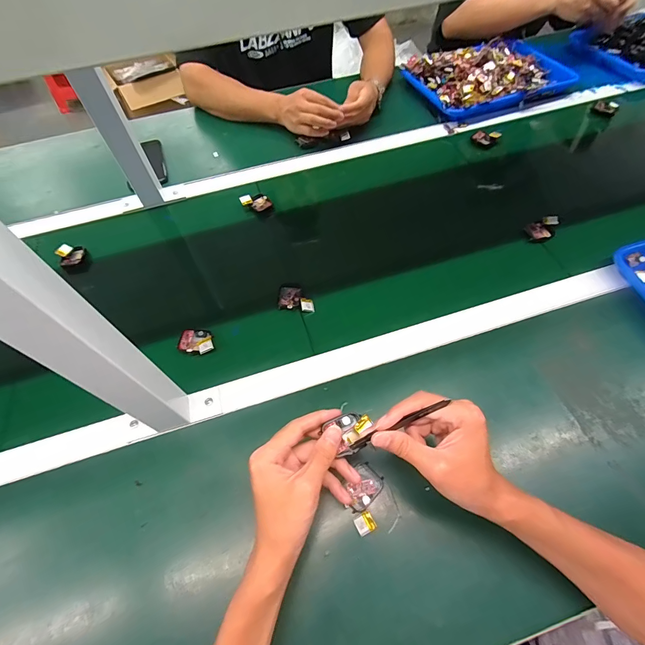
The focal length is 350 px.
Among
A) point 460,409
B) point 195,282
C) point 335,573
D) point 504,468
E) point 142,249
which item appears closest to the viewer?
point 460,409

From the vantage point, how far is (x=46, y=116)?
2.051 m

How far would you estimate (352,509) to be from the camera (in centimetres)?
38.2

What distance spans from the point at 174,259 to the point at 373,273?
1.545 ft

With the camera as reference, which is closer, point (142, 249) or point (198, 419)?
point (198, 419)

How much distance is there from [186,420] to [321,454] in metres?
0.199

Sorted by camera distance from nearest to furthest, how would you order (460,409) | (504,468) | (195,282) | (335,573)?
(460,409) → (335,573) → (504,468) → (195,282)

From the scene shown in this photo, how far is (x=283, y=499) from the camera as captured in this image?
30.6 cm

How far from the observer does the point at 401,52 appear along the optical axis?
1782 mm

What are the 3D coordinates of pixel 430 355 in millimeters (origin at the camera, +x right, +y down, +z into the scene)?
(145, 45, 473)

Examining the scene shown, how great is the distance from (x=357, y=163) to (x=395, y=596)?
755 mm

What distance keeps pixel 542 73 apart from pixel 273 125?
24.55 inches

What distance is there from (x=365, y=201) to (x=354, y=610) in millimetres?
749

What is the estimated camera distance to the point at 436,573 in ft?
1.152

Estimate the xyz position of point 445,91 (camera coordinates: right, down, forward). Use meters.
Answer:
(0.275, -0.513, 0.784)

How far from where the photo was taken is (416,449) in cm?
31.9

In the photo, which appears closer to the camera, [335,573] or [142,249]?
[335,573]

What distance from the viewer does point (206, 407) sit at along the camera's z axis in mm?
448

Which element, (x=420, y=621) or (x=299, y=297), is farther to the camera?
(x=299, y=297)

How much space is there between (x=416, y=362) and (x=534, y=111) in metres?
0.702

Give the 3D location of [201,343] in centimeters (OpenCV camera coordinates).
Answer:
(-16.8, 2.9, 49.1)

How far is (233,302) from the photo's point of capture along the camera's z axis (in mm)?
951

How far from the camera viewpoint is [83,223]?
609 mm
